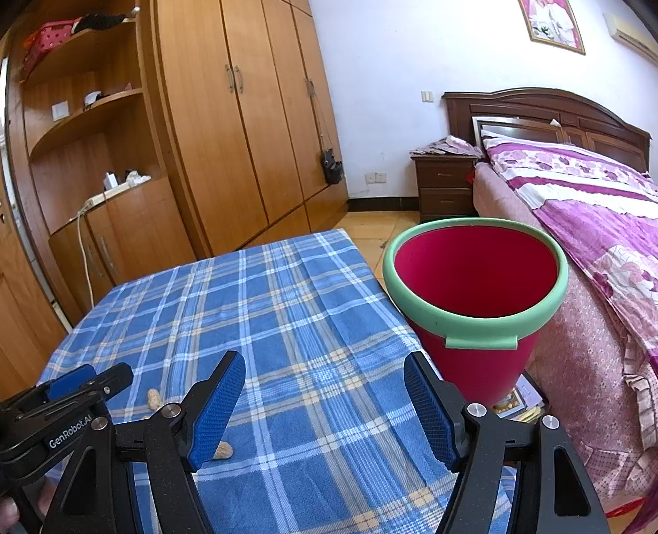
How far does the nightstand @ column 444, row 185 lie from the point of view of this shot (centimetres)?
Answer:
About 169.8 centimetres.
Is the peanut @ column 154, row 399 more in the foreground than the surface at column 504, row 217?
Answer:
Yes.
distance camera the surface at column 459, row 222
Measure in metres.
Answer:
About 0.403 metres.
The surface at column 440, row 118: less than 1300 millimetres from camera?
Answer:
No.
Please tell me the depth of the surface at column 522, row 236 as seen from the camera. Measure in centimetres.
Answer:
About 33.7 centimetres.
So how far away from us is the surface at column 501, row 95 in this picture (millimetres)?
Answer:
About 1425 millimetres.
